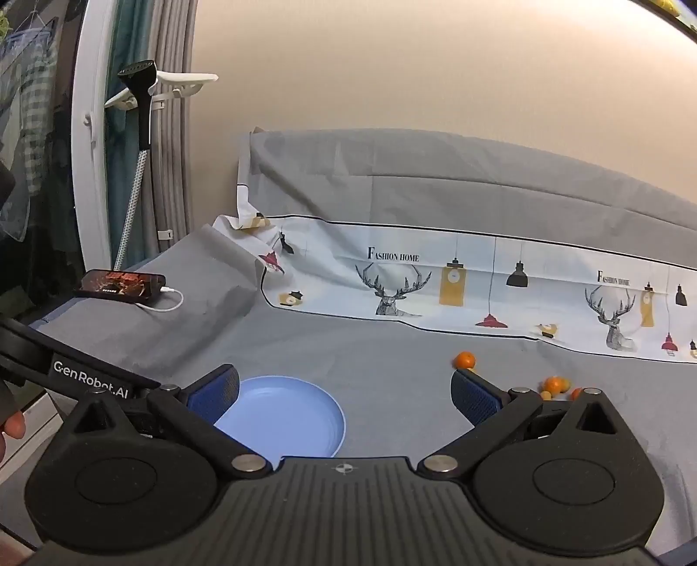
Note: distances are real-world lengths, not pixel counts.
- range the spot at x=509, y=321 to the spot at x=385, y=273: 31.9 centimetres
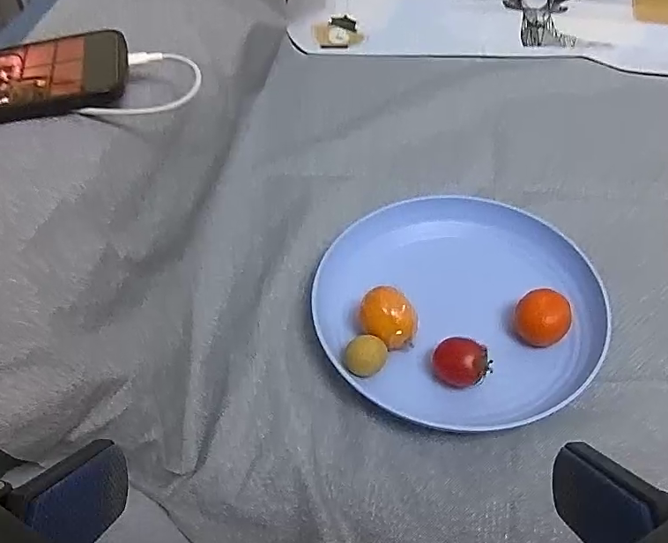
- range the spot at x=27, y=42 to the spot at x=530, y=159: 40.7 centimetres
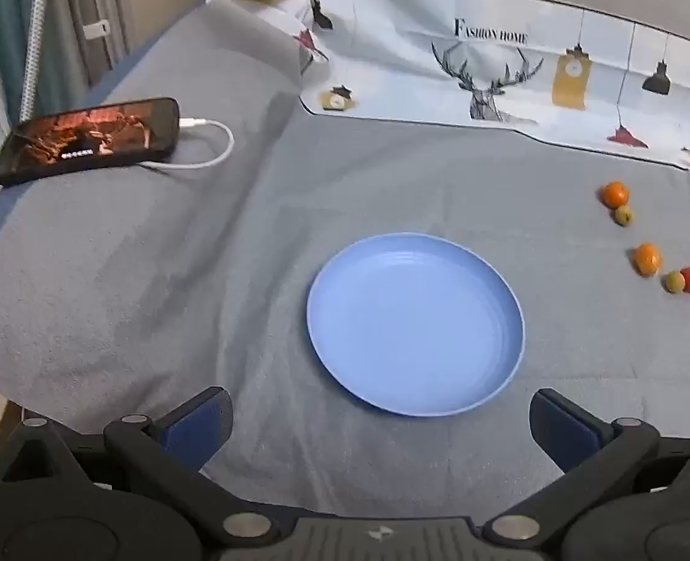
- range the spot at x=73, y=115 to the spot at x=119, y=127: 5.6 centimetres
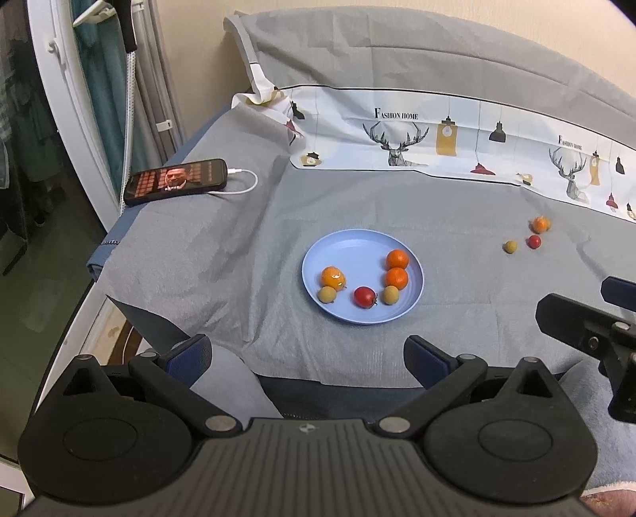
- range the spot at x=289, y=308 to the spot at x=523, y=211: 60.8 centimetres
